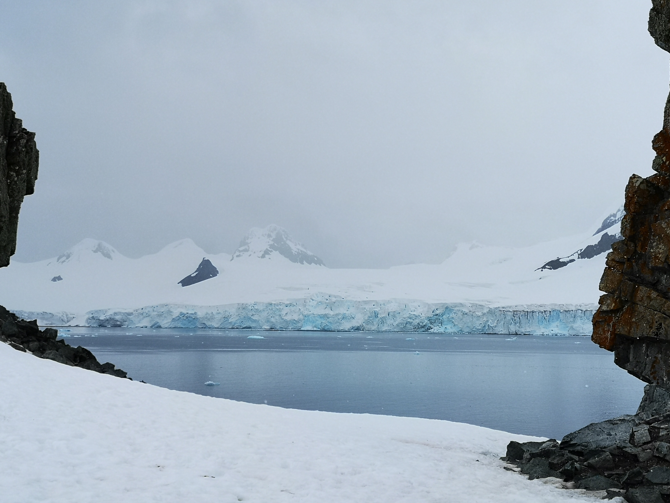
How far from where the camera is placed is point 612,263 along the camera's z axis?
48.3 feet

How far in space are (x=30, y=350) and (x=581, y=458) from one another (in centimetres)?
1503

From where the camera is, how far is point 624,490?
995cm

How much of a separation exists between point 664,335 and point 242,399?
25575 mm

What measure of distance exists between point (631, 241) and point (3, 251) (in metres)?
20.2

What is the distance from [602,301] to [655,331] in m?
1.71

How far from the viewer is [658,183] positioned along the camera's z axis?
1378 centimetres

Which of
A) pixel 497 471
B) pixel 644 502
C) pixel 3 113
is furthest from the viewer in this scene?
pixel 3 113

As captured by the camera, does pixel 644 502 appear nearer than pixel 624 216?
Yes

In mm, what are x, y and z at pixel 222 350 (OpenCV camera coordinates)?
(-15184, 13484, 80136)

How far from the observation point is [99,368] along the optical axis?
18.7m

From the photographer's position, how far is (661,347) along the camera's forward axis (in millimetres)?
13788

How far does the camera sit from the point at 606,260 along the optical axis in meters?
14.3

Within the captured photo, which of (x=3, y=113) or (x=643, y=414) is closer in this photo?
(x=643, y=414)

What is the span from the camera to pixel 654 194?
13.9 m

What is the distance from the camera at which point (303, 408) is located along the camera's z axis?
104 feet

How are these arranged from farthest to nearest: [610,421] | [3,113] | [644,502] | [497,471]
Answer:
[3,113]
[610,421]
[497,471]
[644,502]

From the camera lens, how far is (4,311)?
66.4 ft

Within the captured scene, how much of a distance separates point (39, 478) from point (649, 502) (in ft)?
30.0

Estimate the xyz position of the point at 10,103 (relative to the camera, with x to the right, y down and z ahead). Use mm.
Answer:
(-11660, -5298, 21504)

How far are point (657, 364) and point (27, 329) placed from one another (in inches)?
720

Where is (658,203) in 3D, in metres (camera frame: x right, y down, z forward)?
(7.73, -1.15, 13.92)

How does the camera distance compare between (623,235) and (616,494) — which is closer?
(616,494)
